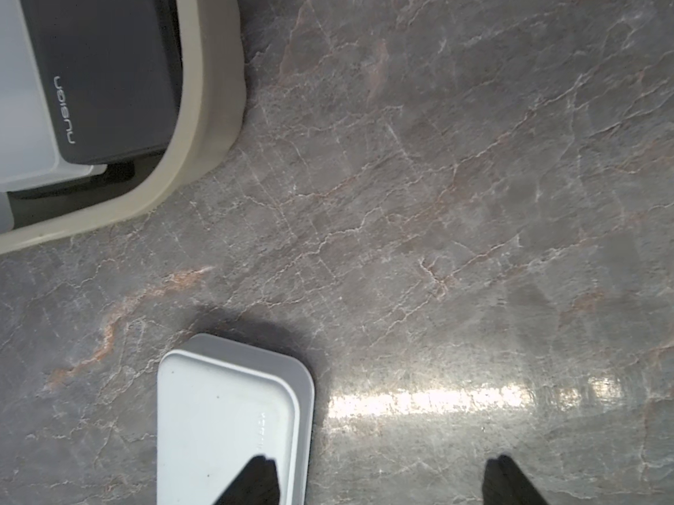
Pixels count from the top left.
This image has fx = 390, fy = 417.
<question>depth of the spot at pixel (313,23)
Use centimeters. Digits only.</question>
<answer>20</answer>
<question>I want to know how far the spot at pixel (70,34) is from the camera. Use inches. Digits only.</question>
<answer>7</answer>
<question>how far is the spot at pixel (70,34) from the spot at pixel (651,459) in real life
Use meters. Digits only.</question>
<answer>0.32</answer>
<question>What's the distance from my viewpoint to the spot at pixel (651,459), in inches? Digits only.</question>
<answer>7</answer>
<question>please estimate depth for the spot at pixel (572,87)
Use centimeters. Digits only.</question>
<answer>16</answer>
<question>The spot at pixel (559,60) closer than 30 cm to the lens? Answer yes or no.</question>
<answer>Yes</answer>
